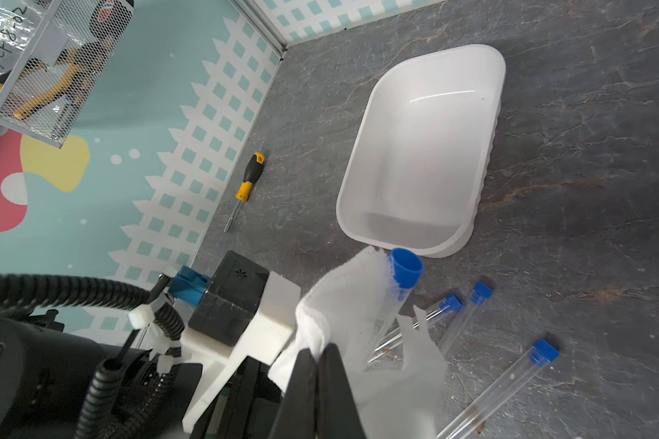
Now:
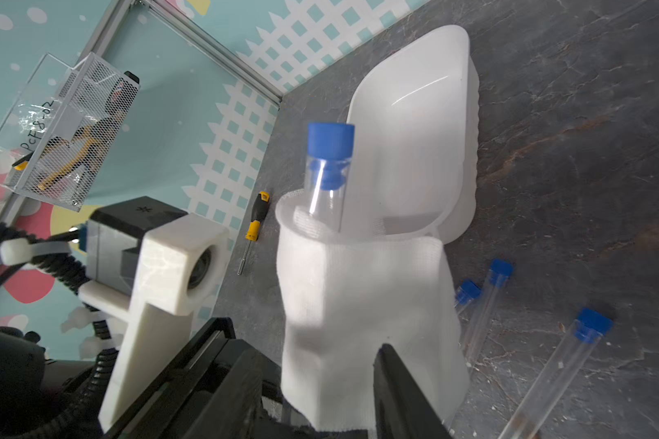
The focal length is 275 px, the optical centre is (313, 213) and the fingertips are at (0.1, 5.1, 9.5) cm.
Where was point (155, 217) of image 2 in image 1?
[253, 283]
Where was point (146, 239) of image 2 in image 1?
[258, 314]
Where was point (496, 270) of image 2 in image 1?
[478, 292]
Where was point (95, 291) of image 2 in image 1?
[196, 339]
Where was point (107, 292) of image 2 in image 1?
[207, 340]
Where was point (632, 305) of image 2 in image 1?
[577, 344]
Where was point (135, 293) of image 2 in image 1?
[238, 348]
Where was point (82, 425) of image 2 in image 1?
[157, 415]
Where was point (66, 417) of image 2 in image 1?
[146, 410]
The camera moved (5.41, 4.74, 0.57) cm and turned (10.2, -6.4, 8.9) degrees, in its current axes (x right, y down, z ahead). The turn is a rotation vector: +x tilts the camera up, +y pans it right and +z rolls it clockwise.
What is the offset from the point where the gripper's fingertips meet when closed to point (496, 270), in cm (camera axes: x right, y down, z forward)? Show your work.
Match in image 1: (478, 292)
Lens distortion: small
Corrected for the turn = (478, 292) rotated by (-10.2, 6.4, -8.9) degrees = (552, 324)
Shift in x = 552 − 496 = 56 px
Pixels from centre = 552 − 313 = 239 px
Depth = (focal length × move right − pixels from centre × move ahead) ÷ shift = (275 × 5.41 − 239 × 0.57) ÷ 56 = (1487.75 − 136.23) ÷ 56 = 1351.52 ÷ 56 = 24.1 cm
Right of the camera ≈ 16.0 cm
Down from the camera ≈ 4.7 cm
Offset = (right, down, depth) − fingertips = (16.0, 4.7, 24.1) − (0.1, 5.1, 9.5) = (15.9, -0.4, 14.6) cm
Would the fingertips close on that exact spot? no
